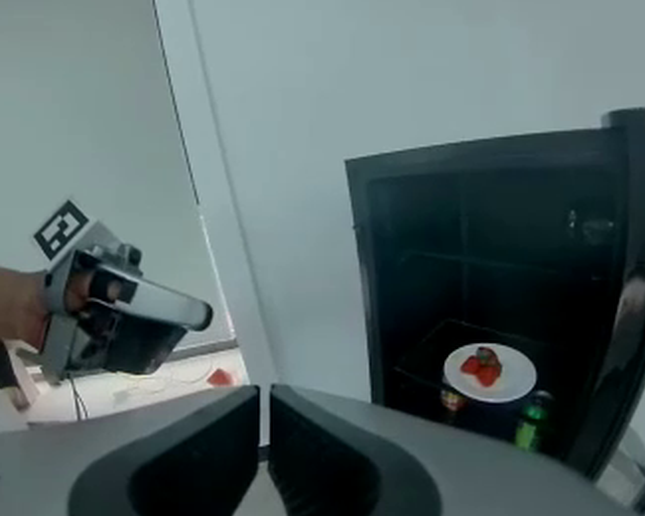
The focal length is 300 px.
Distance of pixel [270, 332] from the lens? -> Pixel [270, 332] sits about 0.929m away.
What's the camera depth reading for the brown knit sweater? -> I can't spot any brown knit sweater.
